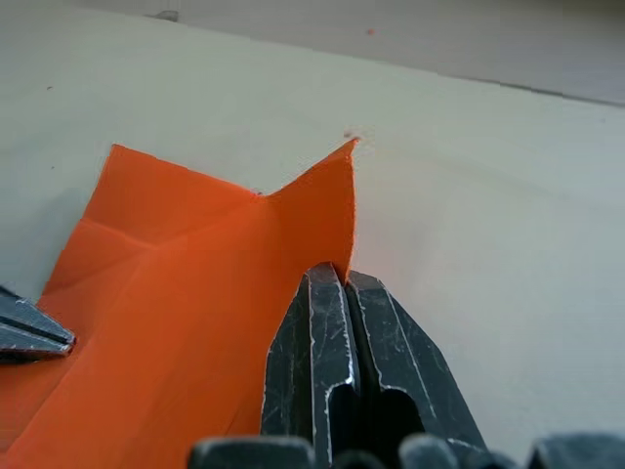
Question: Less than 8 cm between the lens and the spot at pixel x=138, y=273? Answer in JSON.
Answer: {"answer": false}

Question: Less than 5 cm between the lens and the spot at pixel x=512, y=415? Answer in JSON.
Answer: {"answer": false}

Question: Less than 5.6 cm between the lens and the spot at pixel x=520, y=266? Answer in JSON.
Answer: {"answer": false}

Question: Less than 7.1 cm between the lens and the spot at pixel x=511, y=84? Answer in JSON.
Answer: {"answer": false}

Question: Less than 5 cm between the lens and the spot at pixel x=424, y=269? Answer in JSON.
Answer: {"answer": false}

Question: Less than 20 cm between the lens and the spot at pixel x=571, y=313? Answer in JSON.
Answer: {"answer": true}

